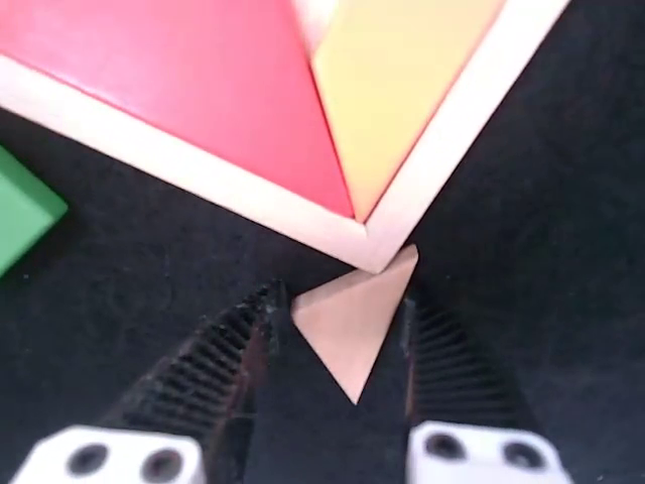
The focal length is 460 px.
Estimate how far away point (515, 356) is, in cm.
12.1
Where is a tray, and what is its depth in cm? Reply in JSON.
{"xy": [201, 170], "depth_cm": 9.6}
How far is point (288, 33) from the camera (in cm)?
8.2
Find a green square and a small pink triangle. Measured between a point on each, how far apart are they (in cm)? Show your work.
Green square: pixel (20, 218), depth ≈ 10.2 cm
Small pink triangle: pixel (353, 328), depth ≈ 11.6 cm
Offset in the image plane ≈ 8.0 cm
Depth offset = 11.6 − 10.2 = 1.4 cm
Distance = √(offset in the image plane² + depth offset²) = √(8.0² + 1.4²) = 8.1 cm
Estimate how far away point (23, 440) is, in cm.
14.8
